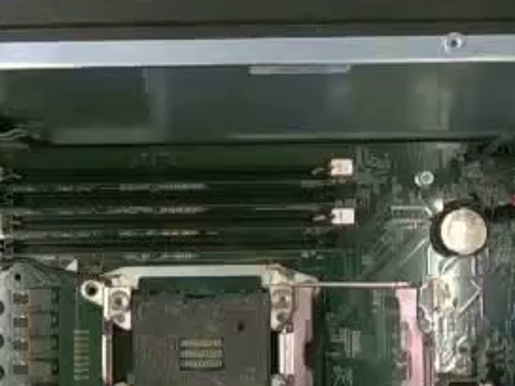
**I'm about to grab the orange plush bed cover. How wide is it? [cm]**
I don't see any orange plush bed cover in this image.

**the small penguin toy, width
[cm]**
I can't find the small penguin toy in this picture.

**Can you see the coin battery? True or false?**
True

